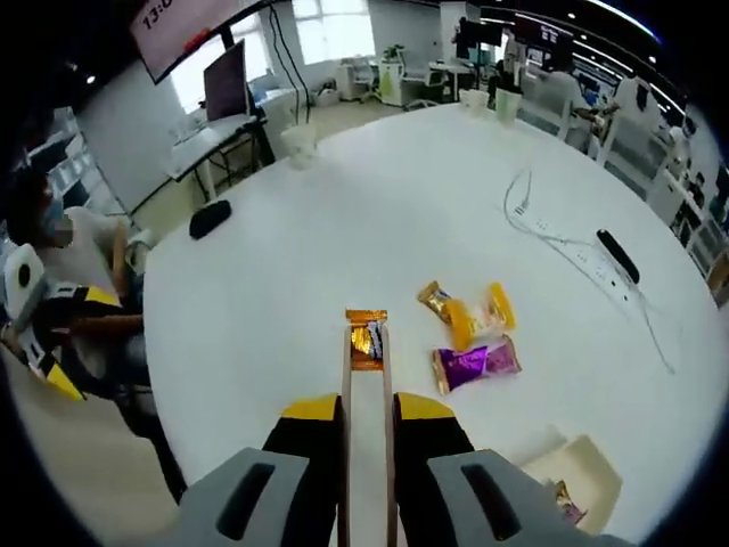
**Question:** i need the depth for point (x=345, y=80)
**Answer:** approximately 3.010 meters

**Question:** What's the z-distance of point (x=526, y=135) from the camera?
**Answer:** approximately 0.506 meters

**Question:** Range to point (x=263, y=377)?
**Answer:** approximately 0.220 meters

**Question:** I'm wondering how far point (x=273, y=209) is from point (x=526, y=135).
**Answer:** approximately 0.723 meters

**Question:** Along the viewing direction, how far away is point (x=336, y=113)?
**Answer:** approximately 2.929 meters

**Question:** Depth estimate for point (x=273, y=209), please.
**Answer:** approximately 0.382 meters

**Question:** If you measured straight from point (x=345, y=80) to point (x=415, y=210) with a ruler, what would you get?
**Answer:** approximately 4.275 meters

**Question:** quick q: point (x=465, y=300) under 0.2 meters from the cam? Reply YES or NO.
**Answer:** NO

